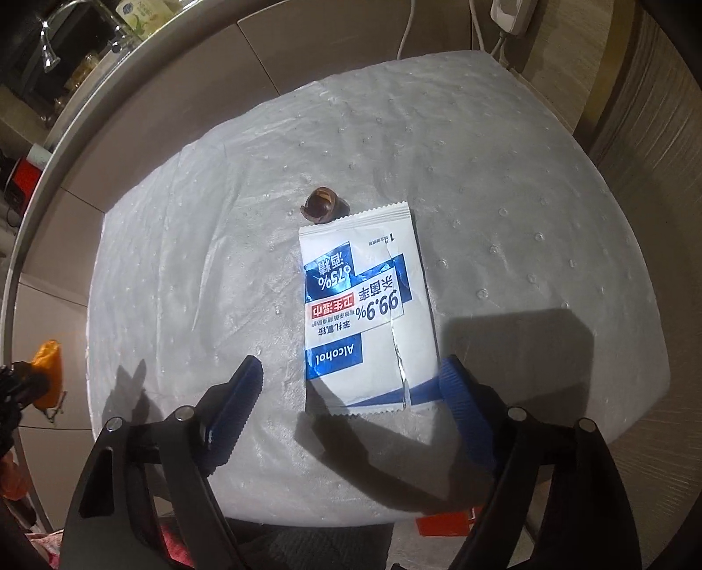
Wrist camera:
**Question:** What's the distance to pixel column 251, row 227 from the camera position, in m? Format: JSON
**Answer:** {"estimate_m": 0.186}

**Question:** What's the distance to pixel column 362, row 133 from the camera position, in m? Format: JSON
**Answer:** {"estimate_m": 0.187}

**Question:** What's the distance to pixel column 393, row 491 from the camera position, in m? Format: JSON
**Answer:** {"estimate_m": 0.118}

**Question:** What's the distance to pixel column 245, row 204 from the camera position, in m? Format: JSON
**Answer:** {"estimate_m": 0.194}

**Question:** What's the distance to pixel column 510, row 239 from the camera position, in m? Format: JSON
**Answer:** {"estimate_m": 0.139}

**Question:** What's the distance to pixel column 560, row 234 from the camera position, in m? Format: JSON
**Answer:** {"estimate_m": 0.131}

